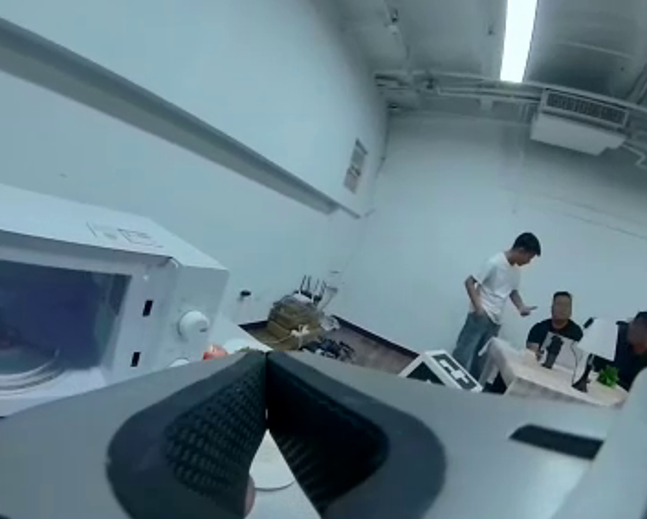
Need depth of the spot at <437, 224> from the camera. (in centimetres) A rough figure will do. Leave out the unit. 338
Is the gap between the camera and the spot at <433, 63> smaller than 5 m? Yes
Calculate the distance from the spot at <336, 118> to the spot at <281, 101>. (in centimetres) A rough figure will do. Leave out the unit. 83
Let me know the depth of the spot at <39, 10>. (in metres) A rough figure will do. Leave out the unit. 0.40
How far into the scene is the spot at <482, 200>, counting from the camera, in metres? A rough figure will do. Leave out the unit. 3.18
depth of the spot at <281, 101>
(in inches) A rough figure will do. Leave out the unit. 66
